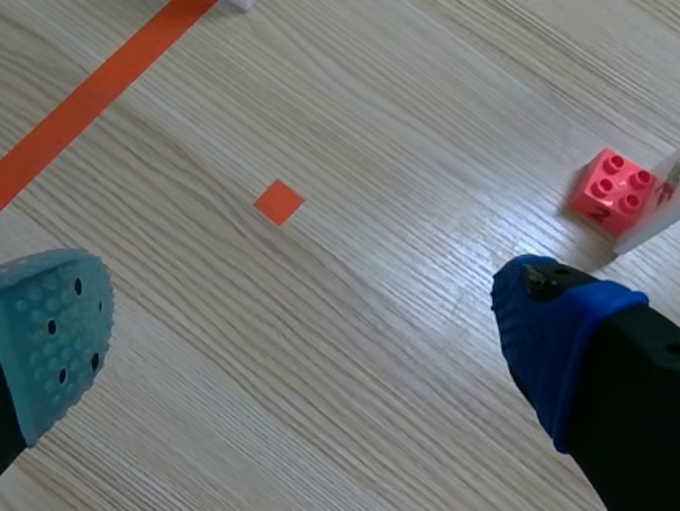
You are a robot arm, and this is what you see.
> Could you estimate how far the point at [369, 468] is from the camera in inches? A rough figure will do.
12 inches
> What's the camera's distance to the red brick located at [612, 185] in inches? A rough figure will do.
13 inches
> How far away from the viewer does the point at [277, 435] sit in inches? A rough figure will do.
12 inches
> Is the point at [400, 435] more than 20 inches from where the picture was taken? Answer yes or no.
no
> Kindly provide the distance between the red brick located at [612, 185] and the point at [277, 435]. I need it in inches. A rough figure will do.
9 inches
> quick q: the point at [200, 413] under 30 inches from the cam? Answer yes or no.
yes
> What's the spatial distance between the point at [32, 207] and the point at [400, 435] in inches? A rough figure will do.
9 inches
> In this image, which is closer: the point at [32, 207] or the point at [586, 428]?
the point at [586, 428]
